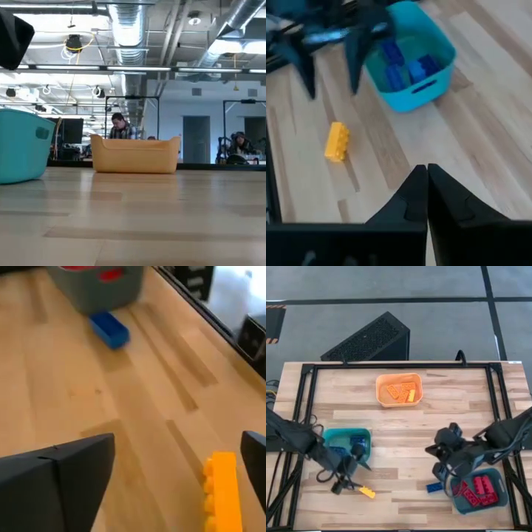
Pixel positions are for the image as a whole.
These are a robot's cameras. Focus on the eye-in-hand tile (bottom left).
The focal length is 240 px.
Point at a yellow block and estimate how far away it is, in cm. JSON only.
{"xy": [224, 499], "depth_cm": 18.1}
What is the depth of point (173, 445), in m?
0.25
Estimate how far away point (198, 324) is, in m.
0.38
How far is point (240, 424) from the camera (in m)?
0.26
